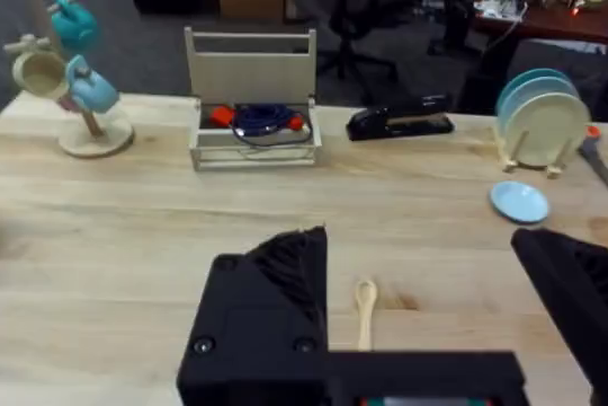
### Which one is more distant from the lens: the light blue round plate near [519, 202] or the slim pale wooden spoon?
the light blue round plate

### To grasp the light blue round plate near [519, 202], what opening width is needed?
0.081 m

